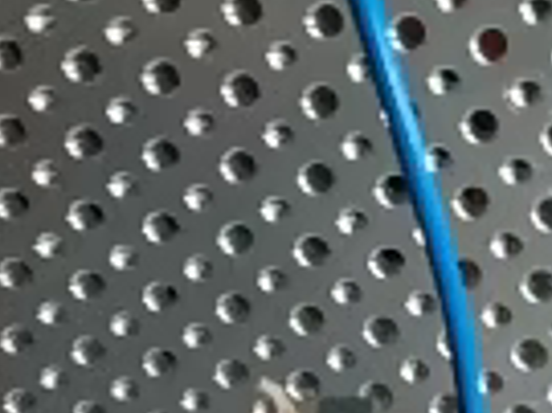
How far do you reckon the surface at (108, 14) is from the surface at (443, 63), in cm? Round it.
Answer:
8 centimeters
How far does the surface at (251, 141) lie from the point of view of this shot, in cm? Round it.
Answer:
32 centimeters
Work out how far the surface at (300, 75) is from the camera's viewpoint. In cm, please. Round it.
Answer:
31 centimeters
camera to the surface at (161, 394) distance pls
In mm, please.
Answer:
352 millimeters
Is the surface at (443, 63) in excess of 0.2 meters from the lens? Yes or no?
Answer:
Yes
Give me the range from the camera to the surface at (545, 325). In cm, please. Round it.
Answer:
31 centimeters
